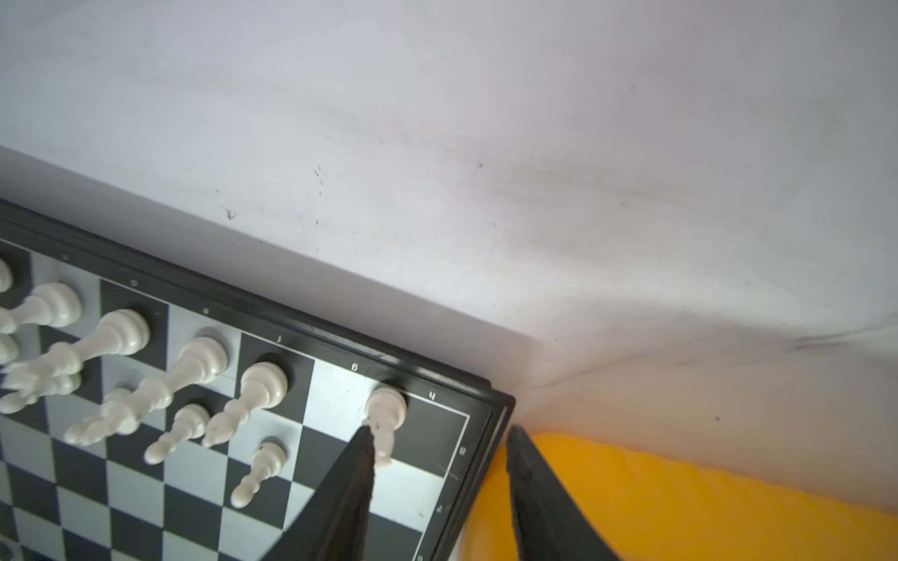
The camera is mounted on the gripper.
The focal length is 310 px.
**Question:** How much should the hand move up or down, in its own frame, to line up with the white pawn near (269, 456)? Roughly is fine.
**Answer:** It's 6 cm down in the gripper's frame.

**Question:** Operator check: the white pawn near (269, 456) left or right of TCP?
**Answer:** Pretty sure it's left.

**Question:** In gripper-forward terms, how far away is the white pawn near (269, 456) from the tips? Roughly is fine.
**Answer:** Something like 3 cm.

